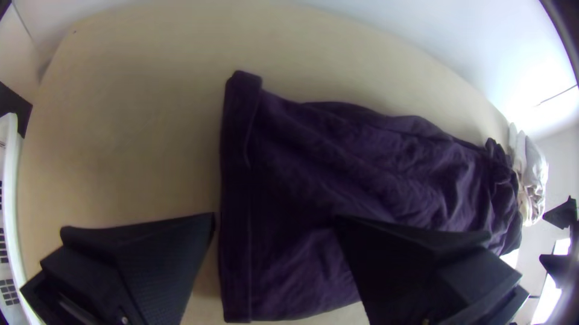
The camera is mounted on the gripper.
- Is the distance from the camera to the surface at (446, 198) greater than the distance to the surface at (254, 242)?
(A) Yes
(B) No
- (A) Yes
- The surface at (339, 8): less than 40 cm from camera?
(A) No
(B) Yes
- (B) Yes
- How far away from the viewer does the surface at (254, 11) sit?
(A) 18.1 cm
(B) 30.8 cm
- (A) 18.1 cm
